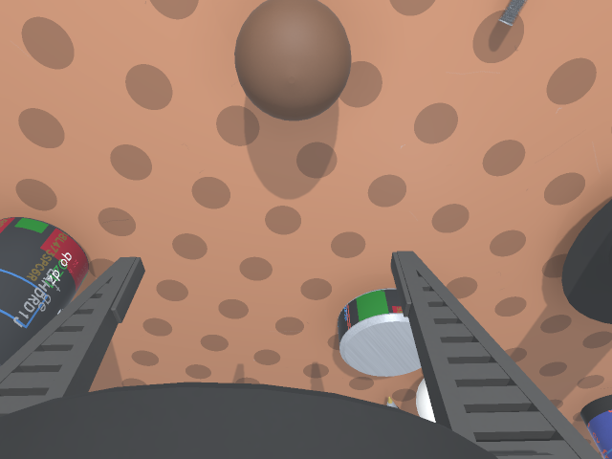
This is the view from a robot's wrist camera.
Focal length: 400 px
sideways move to the can @ <377, 335>: Right 6.8cm.
forward gripper travel left to the can @ <377, 335>: 13.0cm.
pixel <338, 381> left-right offset from the gripper axis: Right 4.6cm.
sideways alignment to the ball @ <293, 58>: Right 0.5cm.
